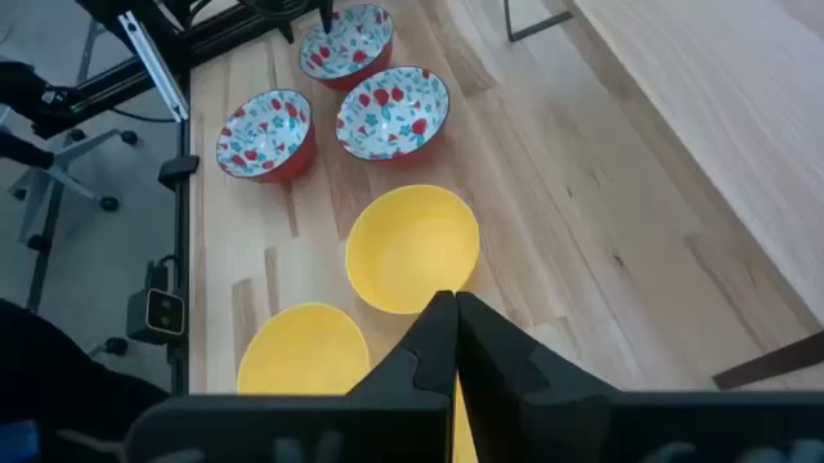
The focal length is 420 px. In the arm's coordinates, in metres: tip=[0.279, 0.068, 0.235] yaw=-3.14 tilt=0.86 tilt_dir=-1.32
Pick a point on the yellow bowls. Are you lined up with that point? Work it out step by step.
Yellow bowls: pixel (412, 251)
Going straight down, the gripper lands at: (512, 396)
Offset right in the image ~ -0.081 m
Offset up in the image ~ 0.133 m
Image right, in the arm's axes = (cos(yaw), sin(yaw)) = (cos(-3.14), sin(-3.14)) = (-1.000, -0.002)
Image up, in the arm's axes = (-sin(yaw), cos(yaw)) = (0.002, -1.000)
Move = offset right * image right + offset up * image up = -0.081 * (-1.000, -0.002) + 0.133 * (0.002, -1.000) = (0.081, -0.133) m
Goal = tip + move = (0.279, 0.068) + (0.081, -0.133) = (0.360, -0.065) m
Length of the move = sqrt(0.081**2 + (-0.133)**2) = 0.156 m
Lined up (within 0.02 m)? 0.156 >= 0.02, so no
